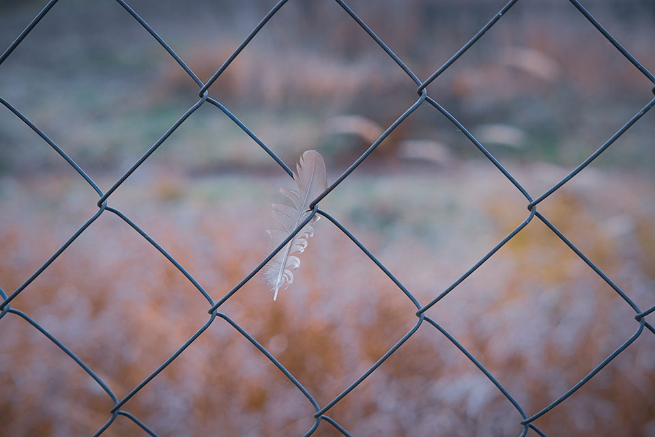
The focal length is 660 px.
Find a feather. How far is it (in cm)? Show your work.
Position in the image: (293, 218)
Edge pixels: (273, 299), (315, 150)
Span in the image = √((315 - 273)² + (299 - 150)²) = 155 px
Physical span ≈ 5.0 cm
Depth = focal length · physical span / span in the image = 660 · 5.0 / 155 = 21.3 cm
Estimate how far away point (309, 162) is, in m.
0.203
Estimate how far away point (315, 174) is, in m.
0.204
